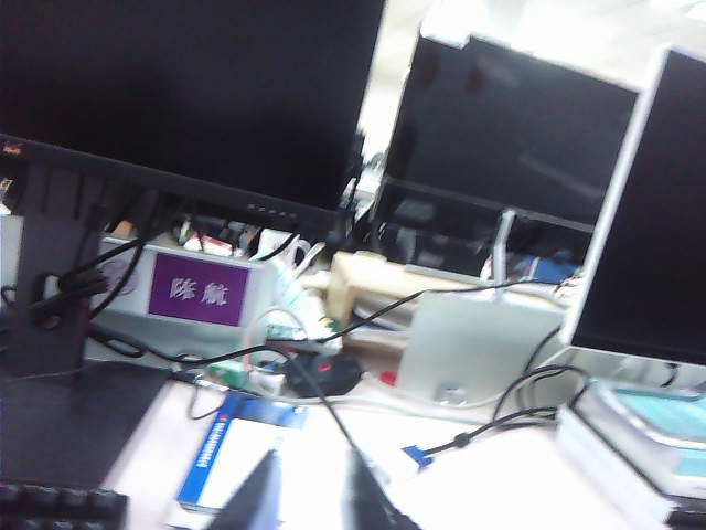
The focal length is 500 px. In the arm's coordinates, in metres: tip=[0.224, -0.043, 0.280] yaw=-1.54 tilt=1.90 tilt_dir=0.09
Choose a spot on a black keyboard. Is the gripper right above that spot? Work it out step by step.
Black keyboard: pixel (30, 507)
Going straight down, the gripper lands: below the picture
Gap right in the picture ~ -0.187 m
Gap up in the picture ~ 0.228 m
Picture right, in the arm's axes = (cos(yaw), sin(yaw)) = (cos(-1.54), sin(-1.54)) = (0.031, -1.000)
Picture up, in the arm's axes = (-sin(yaw), cos(yaw)) = (1.000, 0.031)
Move = gap right * picture right + gap up * picture up = -0.187 * (0.031, -1.000) + 0.228 * (1.000, 0.031) = (0.222, 0.194) m
New position = tip + move = (0.224, -0.043) + (0.222, 0.194) = (0.446, 0.151) m
Distance to move = sqrt(0.222**2 + 0.194**2) = 0.295 m
Lined up (within 0.02 m)? 0.295 >= 0.02, so no
